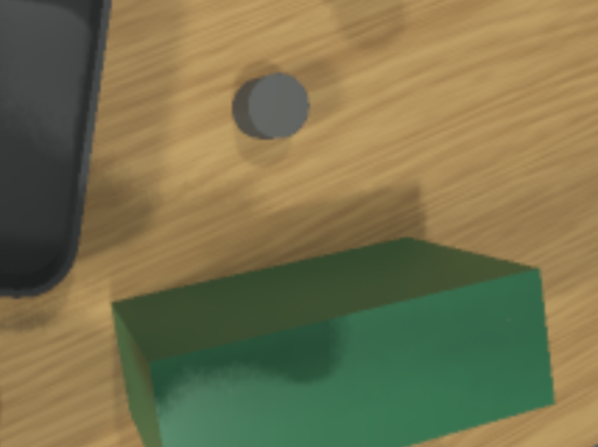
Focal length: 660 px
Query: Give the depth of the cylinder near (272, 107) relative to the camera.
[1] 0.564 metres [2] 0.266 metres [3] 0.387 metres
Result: [2]
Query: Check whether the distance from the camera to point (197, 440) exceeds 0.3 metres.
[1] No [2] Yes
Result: [1]
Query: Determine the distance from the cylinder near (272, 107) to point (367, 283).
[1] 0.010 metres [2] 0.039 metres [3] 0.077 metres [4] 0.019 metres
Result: [3]
